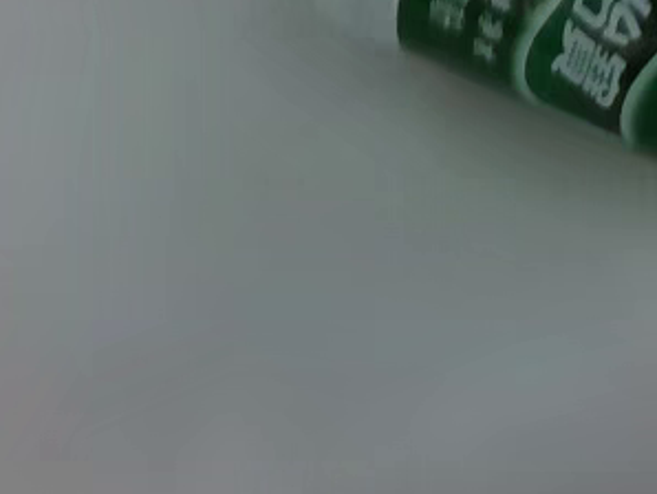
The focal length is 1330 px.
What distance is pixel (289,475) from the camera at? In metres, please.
About 0.223 m.
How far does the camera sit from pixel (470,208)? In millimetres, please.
I'd estimate 229 mm.
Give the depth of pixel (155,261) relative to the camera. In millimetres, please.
It's roughly 234 mm from the lens.
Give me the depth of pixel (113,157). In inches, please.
It's 9.4 in away.
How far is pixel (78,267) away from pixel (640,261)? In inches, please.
My estimate is 3.8 in.
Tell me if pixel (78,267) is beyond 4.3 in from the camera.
yes
